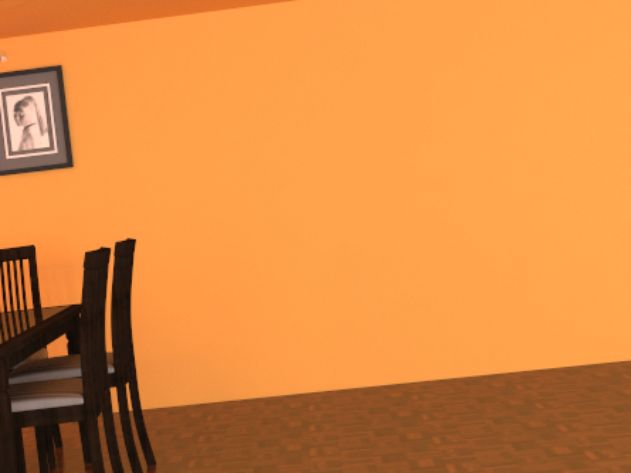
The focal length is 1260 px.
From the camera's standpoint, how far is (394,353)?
18.2ft

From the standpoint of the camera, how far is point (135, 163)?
551 centimetres

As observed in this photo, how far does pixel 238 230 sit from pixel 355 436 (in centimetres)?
132

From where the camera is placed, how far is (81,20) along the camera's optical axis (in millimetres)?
5243

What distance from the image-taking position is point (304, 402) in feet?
17.5

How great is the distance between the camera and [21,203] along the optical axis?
551 cm

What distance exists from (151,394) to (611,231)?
2117 mm

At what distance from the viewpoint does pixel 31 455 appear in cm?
477

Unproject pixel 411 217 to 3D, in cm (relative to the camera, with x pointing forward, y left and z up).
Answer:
(553, -41, 8)

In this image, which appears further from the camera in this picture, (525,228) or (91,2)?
(525,228)

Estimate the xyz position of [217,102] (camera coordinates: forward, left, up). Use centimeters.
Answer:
(550, 43, 59)

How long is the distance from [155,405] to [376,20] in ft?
6.40

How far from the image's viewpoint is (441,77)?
550 centimetres

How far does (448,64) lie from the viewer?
550 centimetres

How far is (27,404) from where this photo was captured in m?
3.49

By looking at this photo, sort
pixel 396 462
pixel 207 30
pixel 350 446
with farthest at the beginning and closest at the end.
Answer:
pixel 207 30 → pixel 350 446 → pixel 396 462

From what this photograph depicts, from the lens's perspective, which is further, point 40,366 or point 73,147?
point 73,147

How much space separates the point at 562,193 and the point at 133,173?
1.86 metres

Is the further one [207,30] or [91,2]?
[207,30]

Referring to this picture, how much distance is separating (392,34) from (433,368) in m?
1.46

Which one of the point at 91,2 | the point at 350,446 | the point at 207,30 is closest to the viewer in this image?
the point at 350,446

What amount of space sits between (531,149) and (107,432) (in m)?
2.52

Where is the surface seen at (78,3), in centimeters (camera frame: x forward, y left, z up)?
(479, 92, 90)
